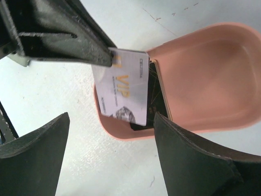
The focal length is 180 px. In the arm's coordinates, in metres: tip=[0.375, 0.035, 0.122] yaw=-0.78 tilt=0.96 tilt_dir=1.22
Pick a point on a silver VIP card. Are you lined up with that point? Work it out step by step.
Silver VIP card: pixel (124, 92)
Where the gripper would land if it went straight down: (127, 113)
Gap right in the picture ≈ 0.002 m
Gap up in the picture ≈ 0.022 m
Picture right, in the arm's axes = (cos(yaw), sin(yaw)) = (cos(-0.78), sin(-0.78)) = (0.711, -0.703)
Picture up, in the arm's axes = (-sin(yaw), cos(yaw)) = (0.703, 0.711)
Move = gap right * picture right + gap up * picture up = 0.002 * (0.711, -0.703) + 0.022 * (0.703, 0.711) = (0.017, 0.014) m
Goal = tip + move = (0.375, 0.035) + (0.017, 0.014) = (0.392, 0.049) m
Length of the move = sqrt(0.017^2 + 0.014^2) = 0.022 m
Lined up (within 0.02 m)? 0.022 >= 0.02, so no
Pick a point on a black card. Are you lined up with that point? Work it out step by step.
Black card: pixel (156, 98)
Where the gripper would land if it went straight down: (127, 113)
Gap right in the picture ≈ 0.009 m
Gap up in the picture ≈ 0.013 m
Picture right, in the arm's axes = (cos(yaw), sin(yaw)) = (cos(-0.78), sin(-0.78)) = (0.711, -0.703)
Picture up, in the arm's axes = (-sin(yaw), cos(yaw)) = (0.703, 0.711)
Move = gap right * picture right + gap up * picture up = 0.009 * (0.711, -0.703) + 0.013 * (0.703, 0.711) = (0.016, 0.003) m
Goal = tip + move = (0.375, 0.035) + (0.016, 0.003) = (0.391, 0.038) m
Length of the move = sqrt(0.016^2 + 0.003^2) = 0.016 m
Lined up (within 0.02 m)? 0.016 < 0.02, so yes
